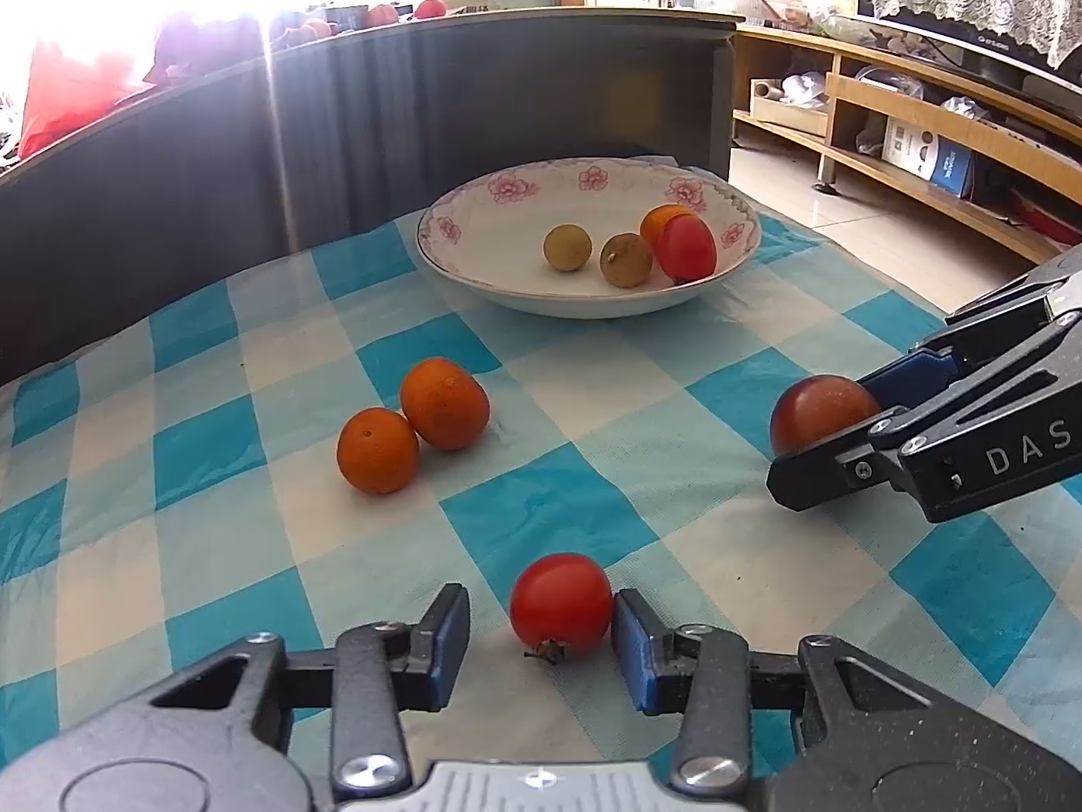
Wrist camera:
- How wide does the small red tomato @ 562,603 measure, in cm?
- 2.7 cm
